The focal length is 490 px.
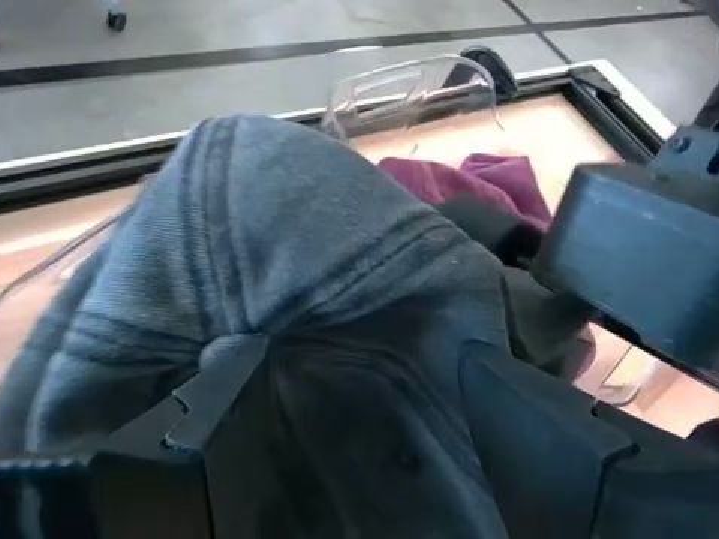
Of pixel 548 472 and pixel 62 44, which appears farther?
pixel 62 44

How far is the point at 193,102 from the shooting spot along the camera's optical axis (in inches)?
61.89

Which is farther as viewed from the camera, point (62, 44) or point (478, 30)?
point (478, 30)

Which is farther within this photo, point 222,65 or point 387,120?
point 222,65

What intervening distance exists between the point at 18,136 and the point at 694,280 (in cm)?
156.8

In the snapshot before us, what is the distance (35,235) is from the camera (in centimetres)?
29.1

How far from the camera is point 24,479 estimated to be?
0.109 feet

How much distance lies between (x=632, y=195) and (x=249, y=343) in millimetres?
89

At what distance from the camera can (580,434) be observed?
0.068 meters

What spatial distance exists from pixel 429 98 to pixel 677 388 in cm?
36.1

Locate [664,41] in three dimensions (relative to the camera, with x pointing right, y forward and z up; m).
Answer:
(1.995, 3.300, 1.499)

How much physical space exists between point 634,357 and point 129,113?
149.1 cm

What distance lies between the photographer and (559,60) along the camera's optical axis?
8.816ft

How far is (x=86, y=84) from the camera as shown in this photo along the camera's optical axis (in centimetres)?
144.8

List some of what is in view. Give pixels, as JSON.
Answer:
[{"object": "grey hat", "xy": [295, 256]}]

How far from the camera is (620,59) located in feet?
9.624

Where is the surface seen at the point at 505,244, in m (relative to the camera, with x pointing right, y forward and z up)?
(0.054, 0.184, 0.009)

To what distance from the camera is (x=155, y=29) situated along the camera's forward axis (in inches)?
67.02
